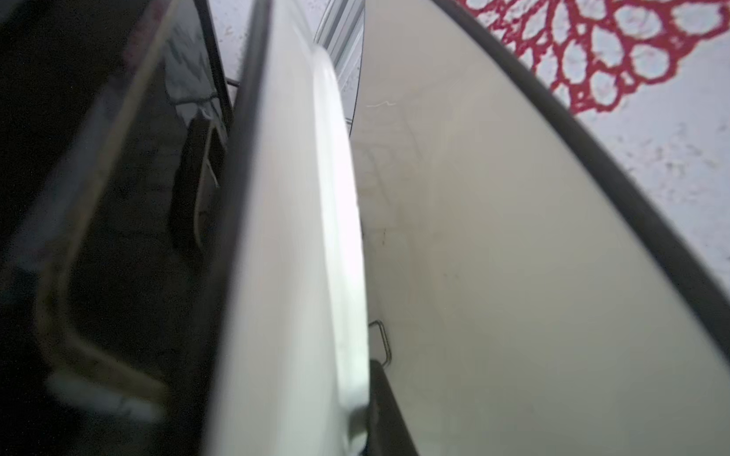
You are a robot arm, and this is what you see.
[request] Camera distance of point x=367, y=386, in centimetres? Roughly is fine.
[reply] 7
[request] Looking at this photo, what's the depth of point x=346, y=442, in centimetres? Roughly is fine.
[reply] 7
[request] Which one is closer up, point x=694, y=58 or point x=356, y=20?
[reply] point x=694, y=58
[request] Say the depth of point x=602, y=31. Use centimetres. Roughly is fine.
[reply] 23
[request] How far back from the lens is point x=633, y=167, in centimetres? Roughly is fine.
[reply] 24
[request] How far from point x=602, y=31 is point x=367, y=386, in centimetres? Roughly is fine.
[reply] 30
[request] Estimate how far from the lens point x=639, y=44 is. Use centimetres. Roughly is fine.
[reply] 22
